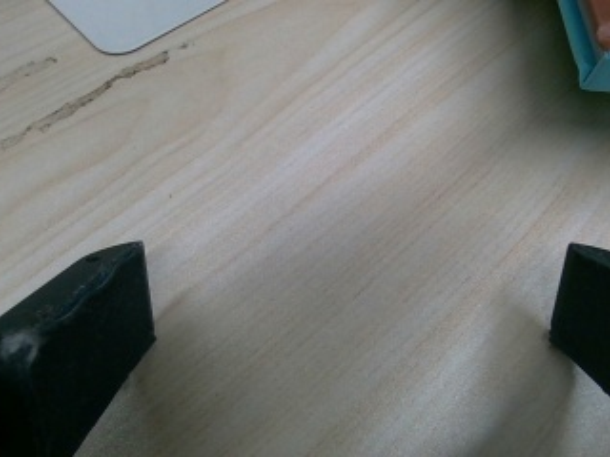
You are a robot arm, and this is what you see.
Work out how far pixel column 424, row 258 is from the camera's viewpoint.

10.4 cm

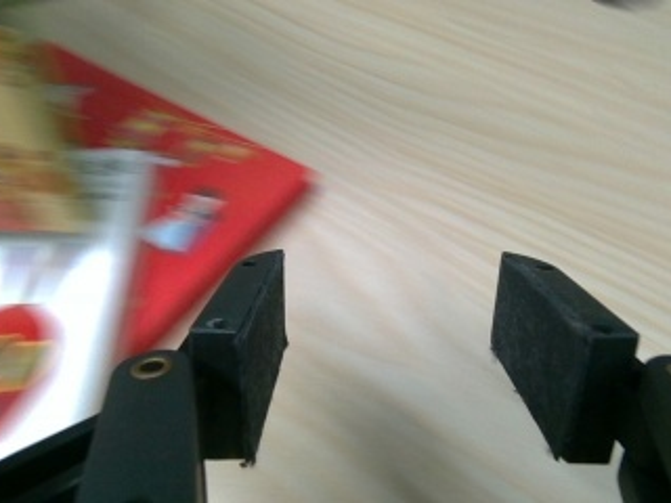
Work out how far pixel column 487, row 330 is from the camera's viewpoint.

14.6 cm

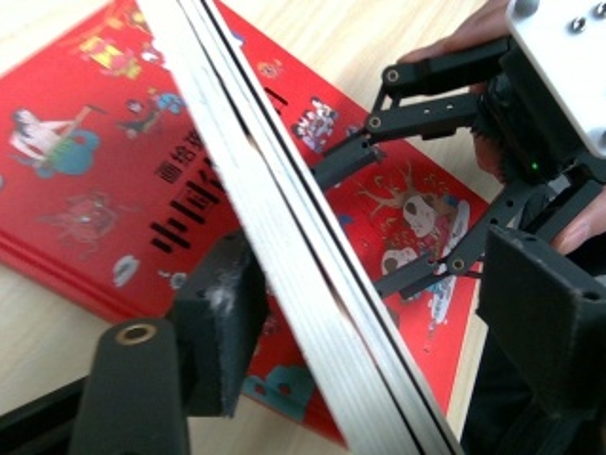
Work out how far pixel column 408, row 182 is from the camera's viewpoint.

24.4 cm

